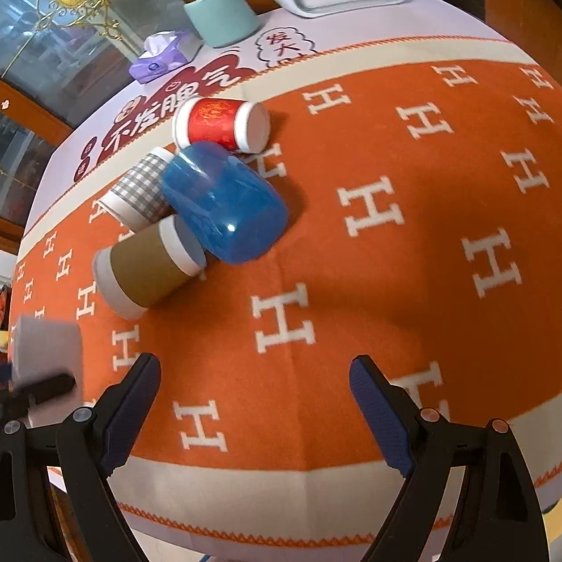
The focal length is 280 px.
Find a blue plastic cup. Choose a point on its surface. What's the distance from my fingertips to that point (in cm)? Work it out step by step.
Where the fingertips would meet: pixel (256, 363), depth ~ 12.9 cm
Blue plastic cup: pixel (236, 213), depth ~ 18.6 cm
Ahead = object depth - fingertip depth = 18.6 - 12.9 = 5.7 cm
Right of the fingertips ~ -1.3 cm
Down from the fingertips ~ -8.8 cm
Total distance = sqrt(ahead**2 + right**2 + down**2) = sqrt(5.7**2 + (-1.3)**2 + (-8.8)**2) = 10.6 cm
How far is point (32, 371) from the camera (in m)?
0.136
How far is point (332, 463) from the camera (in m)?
0.165
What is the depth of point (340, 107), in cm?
23.3
